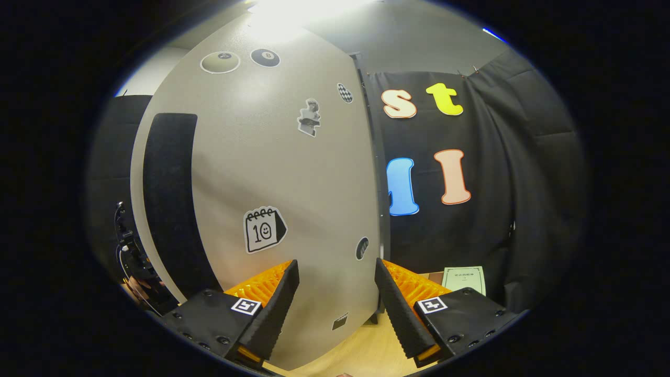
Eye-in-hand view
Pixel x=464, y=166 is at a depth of 637 millimetres.
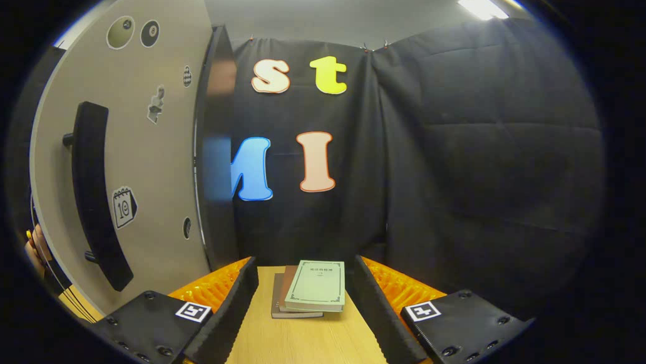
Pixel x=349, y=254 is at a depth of 940 millimetres.
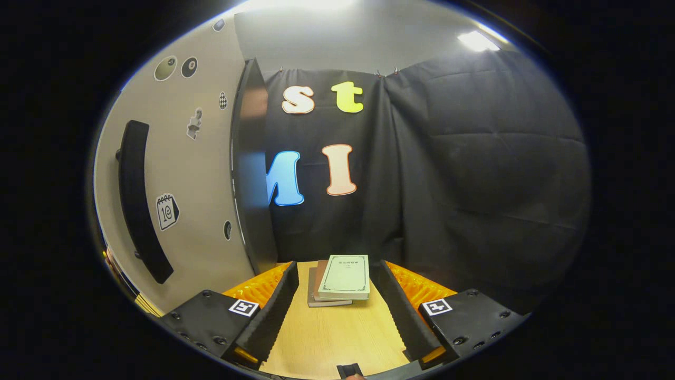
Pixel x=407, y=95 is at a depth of 713 millimetres.
